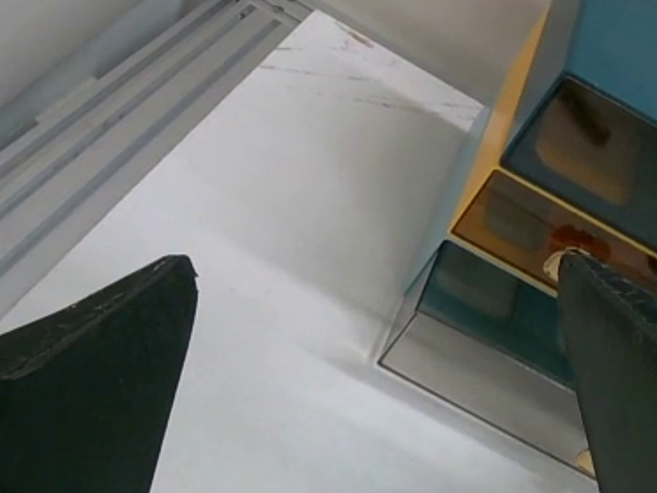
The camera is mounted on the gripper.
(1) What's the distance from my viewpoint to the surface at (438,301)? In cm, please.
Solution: 52.7 centimeters
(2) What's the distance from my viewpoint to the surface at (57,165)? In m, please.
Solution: 0.524 meters
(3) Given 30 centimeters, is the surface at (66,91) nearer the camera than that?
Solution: Nope
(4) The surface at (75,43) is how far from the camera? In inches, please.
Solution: 25.4 inches
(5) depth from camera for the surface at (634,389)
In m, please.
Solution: 0.099 meters
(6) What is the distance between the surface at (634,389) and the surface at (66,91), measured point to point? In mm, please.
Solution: 679 millimeters
